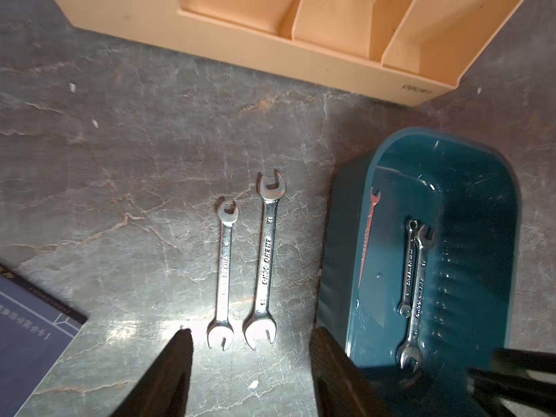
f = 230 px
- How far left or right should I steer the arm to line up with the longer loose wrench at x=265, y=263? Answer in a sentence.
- My estimate is 0.5 inches right.
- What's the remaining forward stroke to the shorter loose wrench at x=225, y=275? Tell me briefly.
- The shorter loose wrench at x=225, y=275: 3.8 inches.
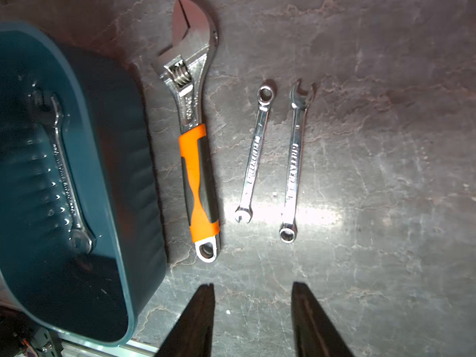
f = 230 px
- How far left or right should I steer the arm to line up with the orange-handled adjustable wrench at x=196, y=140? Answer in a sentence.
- My estimate is 1.7 inches left.
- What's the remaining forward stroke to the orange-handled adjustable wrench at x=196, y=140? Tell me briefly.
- The orange-handled adjustable wrench at x=196, y=140: 4.3 inches.
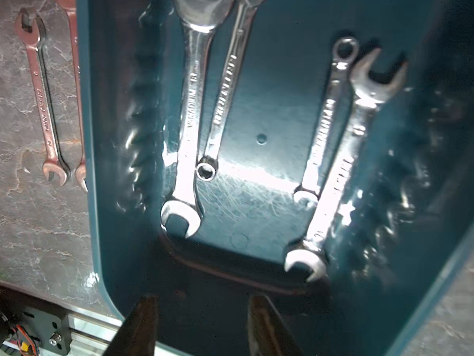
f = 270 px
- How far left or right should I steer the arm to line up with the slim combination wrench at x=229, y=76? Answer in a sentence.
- My estimate is 0.7 inches right.
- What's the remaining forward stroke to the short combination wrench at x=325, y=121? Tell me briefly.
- The short combination wrench at x=325, y=121: 3.5 inches.
